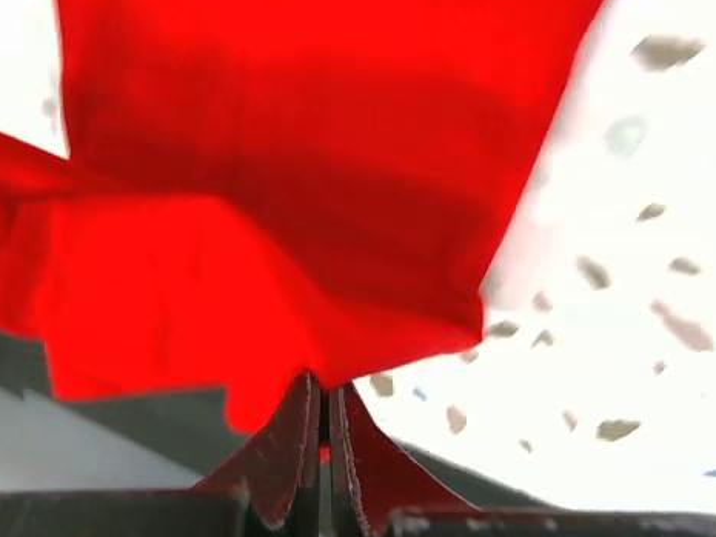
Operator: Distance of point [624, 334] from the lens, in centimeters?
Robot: 24.6
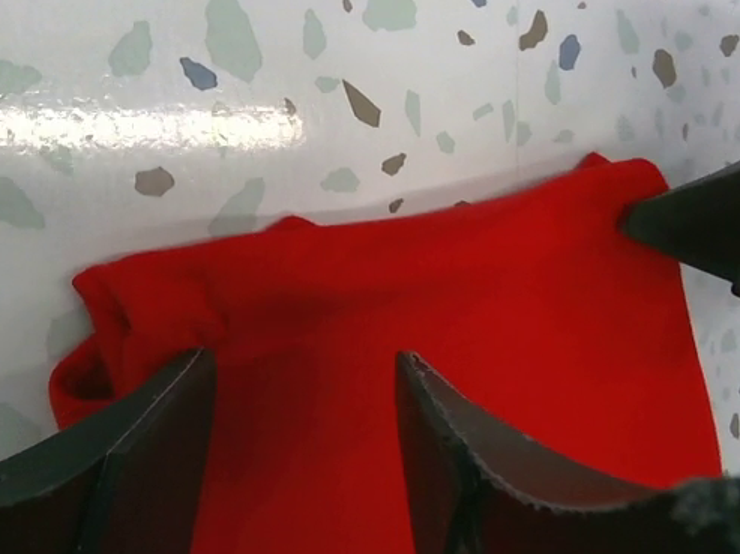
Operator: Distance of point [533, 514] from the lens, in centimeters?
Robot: 5.2
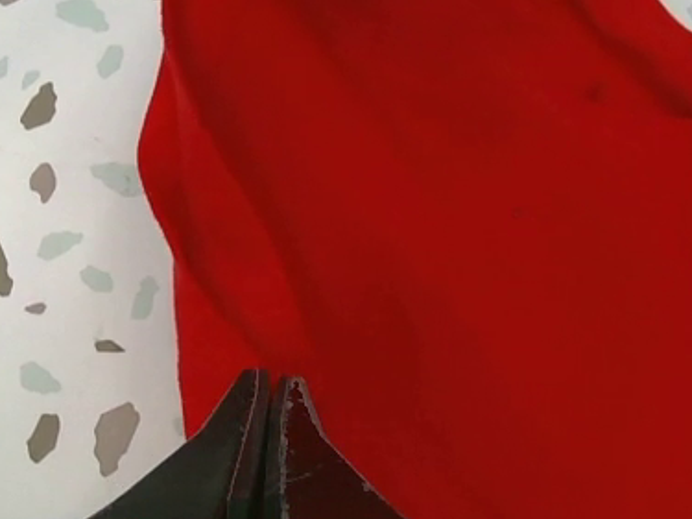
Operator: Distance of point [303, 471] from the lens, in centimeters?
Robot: 9.2
